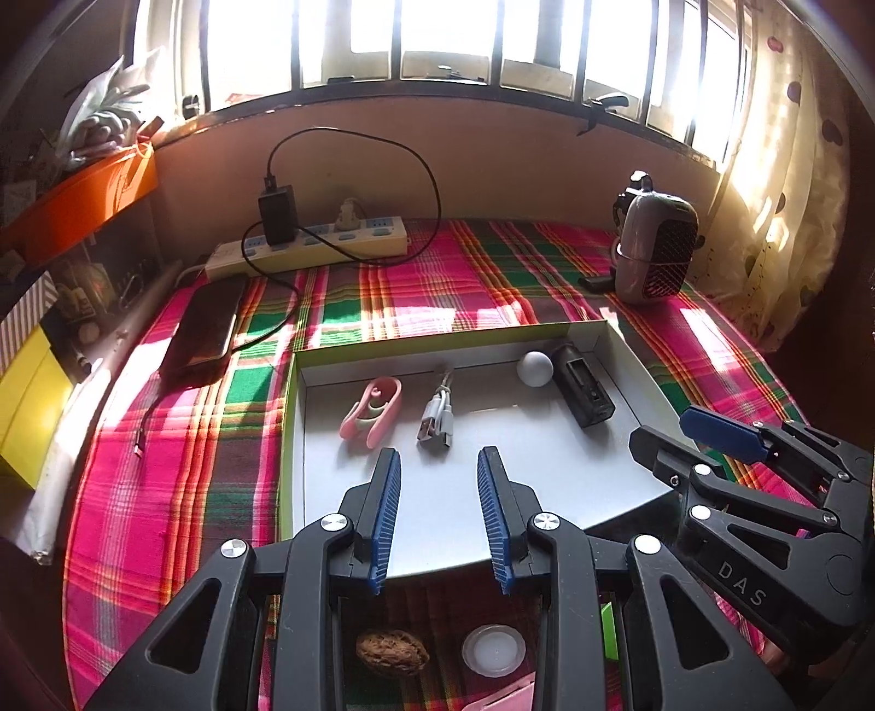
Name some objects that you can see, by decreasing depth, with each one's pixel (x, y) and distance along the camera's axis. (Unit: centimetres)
- white power strip: [384, 237]; 36.7 cm
- black power adapter: [277, 207]; 32.6 cm
- black smartphone: [198, 353]; 23.7 cm
- white ball: [535, 369]; 22.8 cm
- pink clip: [379, 404]; 21.5 cm
- black battery charger: [590, 404]; 20.9 cm
- white USB cable: [437, 421]; 19.9 cm
- white shallow box: [589, 477]; 19.1 cm

